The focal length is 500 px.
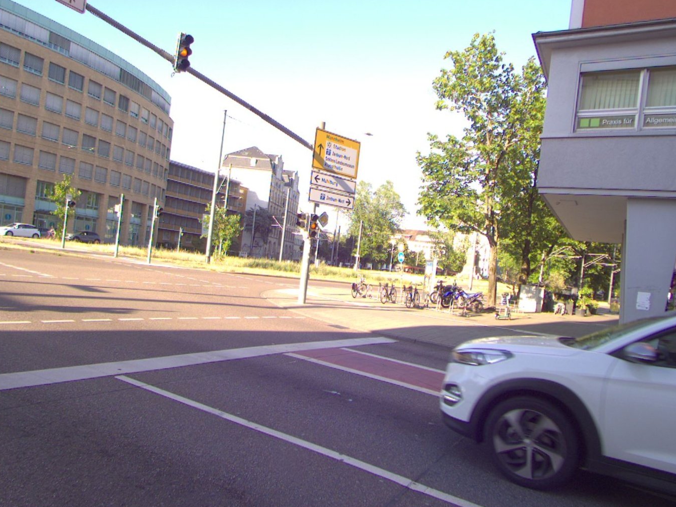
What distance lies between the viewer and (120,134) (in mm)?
71769

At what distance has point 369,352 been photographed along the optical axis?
9.69 meters

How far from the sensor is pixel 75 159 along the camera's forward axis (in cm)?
6445

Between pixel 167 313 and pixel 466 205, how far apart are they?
59.1ft

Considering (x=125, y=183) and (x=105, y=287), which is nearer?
(x=105, y=287)

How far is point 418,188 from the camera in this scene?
93.2 ft

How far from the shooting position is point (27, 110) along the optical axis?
5852cm

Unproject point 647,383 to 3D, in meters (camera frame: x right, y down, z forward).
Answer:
(2.29, 0.93, 3.69)

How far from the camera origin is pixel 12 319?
7.57 m

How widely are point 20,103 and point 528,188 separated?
57071mm

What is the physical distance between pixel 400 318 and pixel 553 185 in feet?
21.1

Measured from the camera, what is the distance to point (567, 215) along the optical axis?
55.4 ft

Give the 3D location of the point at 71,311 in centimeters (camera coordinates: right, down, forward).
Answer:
(-499, 104, 912)

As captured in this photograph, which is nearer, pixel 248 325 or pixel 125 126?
pixel 248 325

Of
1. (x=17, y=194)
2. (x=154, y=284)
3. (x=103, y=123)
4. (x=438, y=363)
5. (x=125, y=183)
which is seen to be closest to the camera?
(x=438, y=363)

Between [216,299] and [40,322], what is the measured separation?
752 cm

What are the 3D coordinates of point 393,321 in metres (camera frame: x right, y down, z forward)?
(1.73, 2.06, 15.67)

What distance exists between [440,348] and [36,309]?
853 centimetres

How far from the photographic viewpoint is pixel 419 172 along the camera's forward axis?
91.9 feet

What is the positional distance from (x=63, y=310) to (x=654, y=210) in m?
13.7

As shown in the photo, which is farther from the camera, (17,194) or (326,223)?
(17,194)

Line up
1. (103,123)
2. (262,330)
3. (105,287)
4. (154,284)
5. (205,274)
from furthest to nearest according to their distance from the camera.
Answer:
(103,123) → (205,274) → (154,284) → (105,287) → (262,330)

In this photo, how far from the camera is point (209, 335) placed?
8.70m
